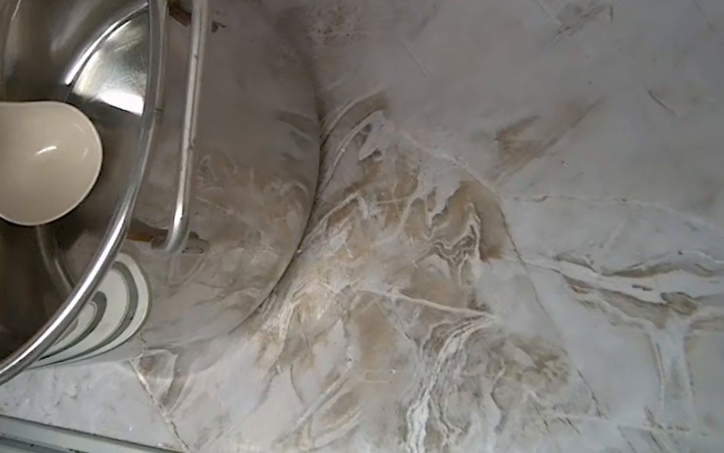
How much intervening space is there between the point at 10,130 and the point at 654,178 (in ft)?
1.25

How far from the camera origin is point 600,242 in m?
0.33

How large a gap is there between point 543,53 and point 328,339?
198mm

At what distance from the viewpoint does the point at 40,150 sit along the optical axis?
399 mm

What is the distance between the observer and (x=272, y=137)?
1.096 feet

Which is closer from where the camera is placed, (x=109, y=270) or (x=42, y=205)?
(x=109, y=270)

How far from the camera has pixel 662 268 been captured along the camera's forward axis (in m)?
0.32

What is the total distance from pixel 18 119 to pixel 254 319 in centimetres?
19.4

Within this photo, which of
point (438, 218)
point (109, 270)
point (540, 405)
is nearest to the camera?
point (109, 270)

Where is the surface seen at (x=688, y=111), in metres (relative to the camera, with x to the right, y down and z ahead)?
(0.163, -0.054, 0.320)

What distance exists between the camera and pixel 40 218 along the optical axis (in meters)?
0.40

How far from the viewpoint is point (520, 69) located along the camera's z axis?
1.155 ft

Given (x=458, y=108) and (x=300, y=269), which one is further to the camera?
(x=300, y=269)

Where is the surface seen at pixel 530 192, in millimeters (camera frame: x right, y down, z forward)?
(91, -18, 344)

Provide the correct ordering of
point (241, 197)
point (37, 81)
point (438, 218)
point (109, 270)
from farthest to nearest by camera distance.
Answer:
point (37, 81)
point (438, 218)
point (241, 197)
point (109, 270)

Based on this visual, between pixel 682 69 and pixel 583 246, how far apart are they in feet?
0.32

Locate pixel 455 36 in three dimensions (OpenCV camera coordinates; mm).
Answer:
(54, -104, 368)

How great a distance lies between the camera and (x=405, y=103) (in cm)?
37.6

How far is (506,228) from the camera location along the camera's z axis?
347mm

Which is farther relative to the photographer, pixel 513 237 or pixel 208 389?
pixel 208 389

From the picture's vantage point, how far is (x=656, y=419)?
0.31 m

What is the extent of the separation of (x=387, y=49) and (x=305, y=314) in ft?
0.53

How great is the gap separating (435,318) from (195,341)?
14.7 cm
